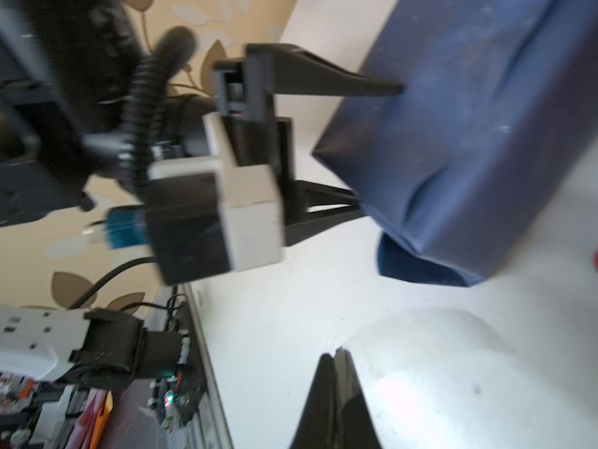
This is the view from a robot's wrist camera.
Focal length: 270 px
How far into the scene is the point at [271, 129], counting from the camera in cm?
About 15.2 centimeters

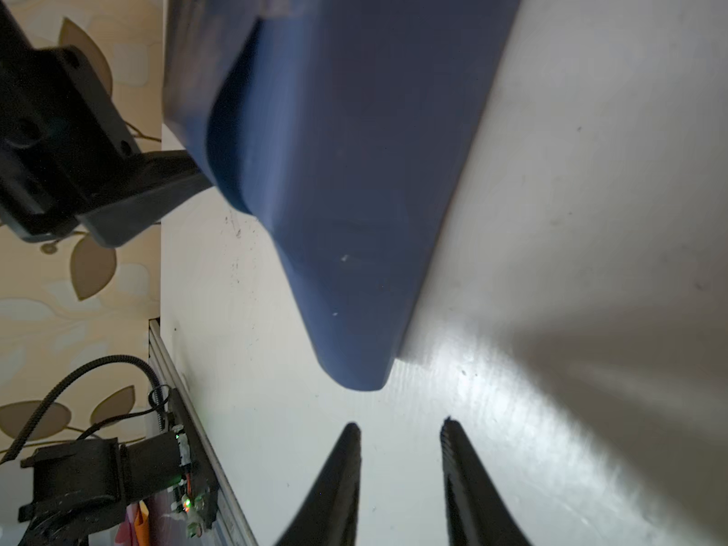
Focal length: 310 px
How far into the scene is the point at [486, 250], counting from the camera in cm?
About 11.0 centimeters

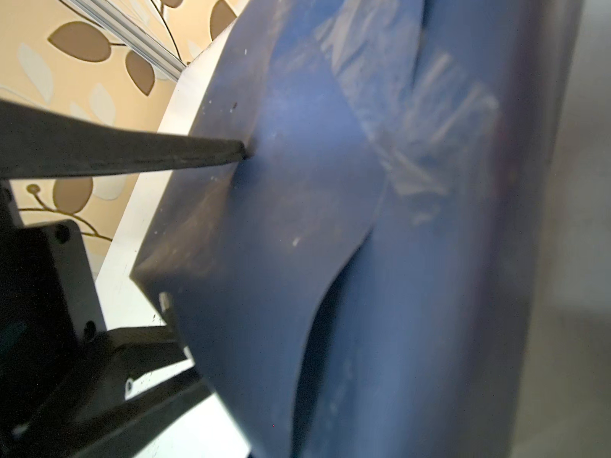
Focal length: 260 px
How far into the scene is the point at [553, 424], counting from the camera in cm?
About 7.7 centimeters

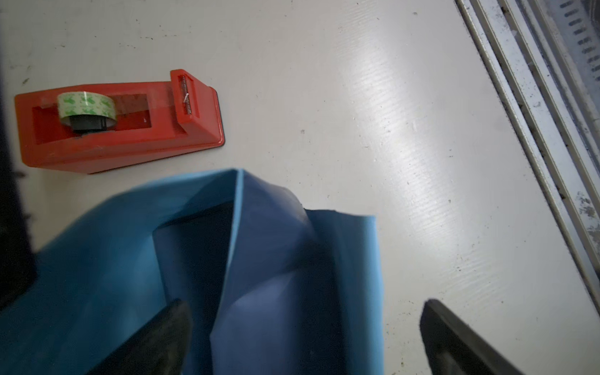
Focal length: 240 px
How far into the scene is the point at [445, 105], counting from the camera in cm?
About 26.5 centimeters

